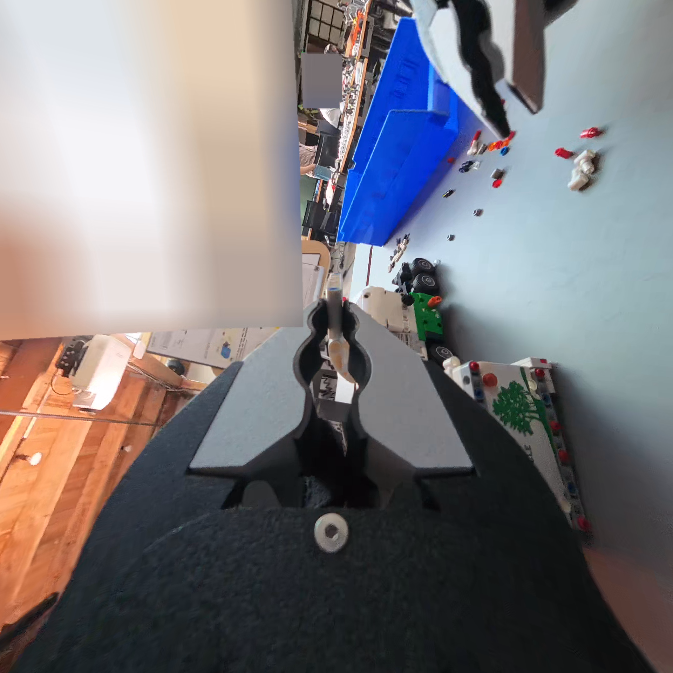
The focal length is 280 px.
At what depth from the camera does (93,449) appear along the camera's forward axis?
4600 millimetres

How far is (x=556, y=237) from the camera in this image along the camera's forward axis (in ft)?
0.665

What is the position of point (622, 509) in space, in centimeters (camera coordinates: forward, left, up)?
(13.5, -13.7, -8.3)

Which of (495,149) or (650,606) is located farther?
(495,149)

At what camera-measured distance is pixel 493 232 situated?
27.2cm

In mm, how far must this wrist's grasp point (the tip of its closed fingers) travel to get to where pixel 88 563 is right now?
125

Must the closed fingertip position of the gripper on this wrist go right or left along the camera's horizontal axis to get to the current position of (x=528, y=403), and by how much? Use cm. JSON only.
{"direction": "right", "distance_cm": 11.4}

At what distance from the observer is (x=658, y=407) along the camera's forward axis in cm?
13.1

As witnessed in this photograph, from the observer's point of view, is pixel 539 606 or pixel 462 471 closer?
pixel 539 606

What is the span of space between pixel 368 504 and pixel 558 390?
0.490 feet

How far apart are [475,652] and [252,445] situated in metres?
0.052

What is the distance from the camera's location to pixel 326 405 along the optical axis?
516 mm

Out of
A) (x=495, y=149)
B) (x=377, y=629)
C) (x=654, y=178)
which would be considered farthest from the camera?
(x=495, y=149)

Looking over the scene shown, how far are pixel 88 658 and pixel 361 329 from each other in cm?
9.8

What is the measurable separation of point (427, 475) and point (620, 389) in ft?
0.499

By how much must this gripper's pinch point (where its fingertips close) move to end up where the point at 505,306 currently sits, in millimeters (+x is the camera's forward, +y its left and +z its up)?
(84, -142, 11)

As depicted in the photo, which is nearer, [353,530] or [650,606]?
[353,530]

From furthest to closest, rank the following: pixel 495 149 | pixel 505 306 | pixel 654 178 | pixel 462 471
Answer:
pixel 495 149, pixel 505 306, pixel 654 178, pixel 462 471

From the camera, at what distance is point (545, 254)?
209mm

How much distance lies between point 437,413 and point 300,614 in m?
0.053

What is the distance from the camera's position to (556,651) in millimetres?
38

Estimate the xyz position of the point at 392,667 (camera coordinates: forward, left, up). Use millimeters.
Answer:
(37, -7, -43)

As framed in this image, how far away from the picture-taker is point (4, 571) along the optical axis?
321.6cm

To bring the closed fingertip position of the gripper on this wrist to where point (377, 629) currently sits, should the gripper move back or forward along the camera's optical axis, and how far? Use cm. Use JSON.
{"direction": "back", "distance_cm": 11.3}

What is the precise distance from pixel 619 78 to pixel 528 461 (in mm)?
267

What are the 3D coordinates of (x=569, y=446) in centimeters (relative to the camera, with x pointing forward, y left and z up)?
(16.5, -13.6, -6.4)

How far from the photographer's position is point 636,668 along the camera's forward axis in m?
0.039
